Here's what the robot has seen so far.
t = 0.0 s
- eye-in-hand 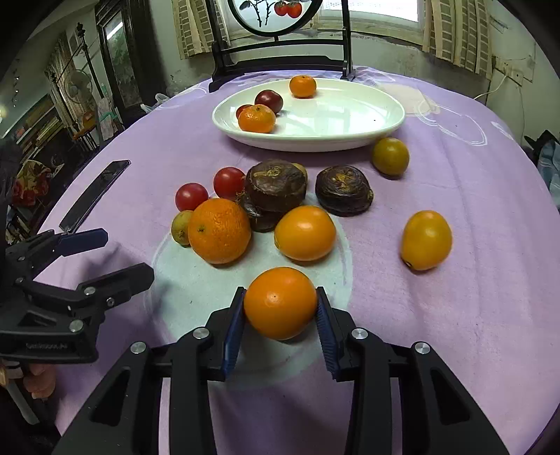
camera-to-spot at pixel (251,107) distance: 0.217 metres
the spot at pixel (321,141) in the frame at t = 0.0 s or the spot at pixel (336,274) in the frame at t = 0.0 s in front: the spot at pixel (336,274) in the frame at t = 0.0 s
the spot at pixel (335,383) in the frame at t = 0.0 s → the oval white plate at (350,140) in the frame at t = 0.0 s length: 0.183 metres
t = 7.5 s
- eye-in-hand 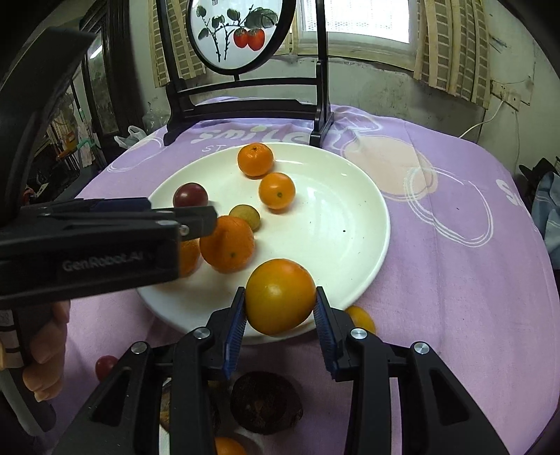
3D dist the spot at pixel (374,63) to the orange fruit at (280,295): 0.997 metres
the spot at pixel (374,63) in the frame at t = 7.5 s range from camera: 0.615 metres
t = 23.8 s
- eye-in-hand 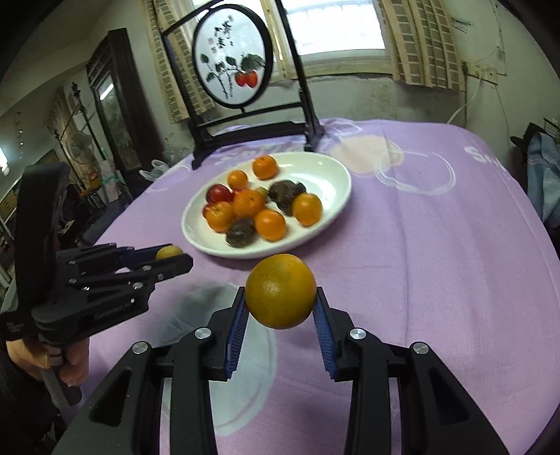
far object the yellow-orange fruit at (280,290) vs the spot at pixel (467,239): the spot at pixel (467,239)
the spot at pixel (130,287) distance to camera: 0.107 metres
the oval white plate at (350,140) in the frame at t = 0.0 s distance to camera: 0.169 metres
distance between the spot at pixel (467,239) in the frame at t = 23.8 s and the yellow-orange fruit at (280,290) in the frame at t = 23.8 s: 0.237 metres
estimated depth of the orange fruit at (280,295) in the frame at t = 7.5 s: 0.099 metres
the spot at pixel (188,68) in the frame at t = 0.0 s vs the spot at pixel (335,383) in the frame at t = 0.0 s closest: the spot at pixel (335,383) in the frame at t = 0.0 s
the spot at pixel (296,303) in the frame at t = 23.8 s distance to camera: 0.098 metres
